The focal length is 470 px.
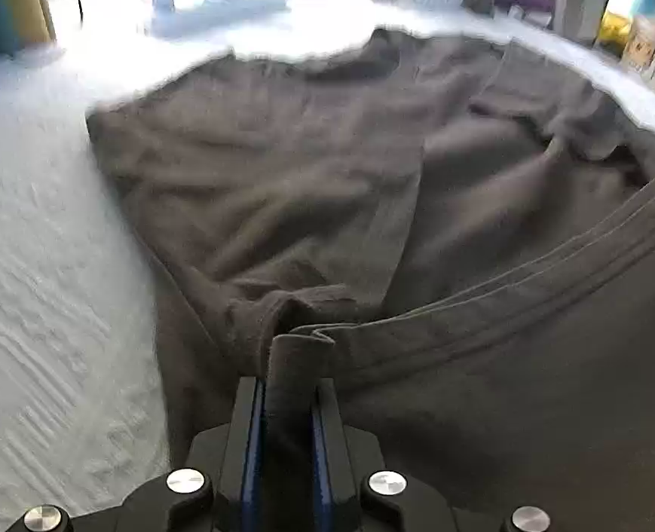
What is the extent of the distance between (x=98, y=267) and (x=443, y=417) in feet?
0.546

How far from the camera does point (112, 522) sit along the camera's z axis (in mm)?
66

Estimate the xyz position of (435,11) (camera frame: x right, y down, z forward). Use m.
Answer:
(0.148, -0.333, 0.532)

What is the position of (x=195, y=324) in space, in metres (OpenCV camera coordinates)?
(-0.050, 0.022, 0.171)

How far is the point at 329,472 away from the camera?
0.265ft

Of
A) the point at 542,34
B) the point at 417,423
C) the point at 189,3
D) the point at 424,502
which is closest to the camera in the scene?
the point at 424,502

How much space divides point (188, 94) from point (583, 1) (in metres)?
0.500

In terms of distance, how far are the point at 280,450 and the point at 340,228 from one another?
0.125 meters

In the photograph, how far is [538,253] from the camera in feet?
0.735

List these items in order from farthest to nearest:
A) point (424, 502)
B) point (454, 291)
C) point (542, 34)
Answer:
point (542, 34), point (454, 291), point (424, 502)

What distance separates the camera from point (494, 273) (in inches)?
8.37

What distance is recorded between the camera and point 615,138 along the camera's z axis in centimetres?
31.6

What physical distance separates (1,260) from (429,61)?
1.215ft

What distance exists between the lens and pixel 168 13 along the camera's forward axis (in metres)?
0.419

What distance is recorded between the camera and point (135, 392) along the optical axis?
0.162 metres

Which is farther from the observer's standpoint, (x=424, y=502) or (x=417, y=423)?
(x=417, y=423)

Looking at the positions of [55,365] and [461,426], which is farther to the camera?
[55,365]

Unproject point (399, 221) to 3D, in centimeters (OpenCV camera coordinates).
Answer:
(3.5, -2.1, 21.8)

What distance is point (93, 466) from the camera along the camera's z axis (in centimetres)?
13.9

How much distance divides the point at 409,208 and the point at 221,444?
0.527 feet

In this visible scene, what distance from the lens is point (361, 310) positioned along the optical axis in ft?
0.600

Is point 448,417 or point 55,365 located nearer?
point 448,417

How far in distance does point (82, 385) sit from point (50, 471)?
38mm
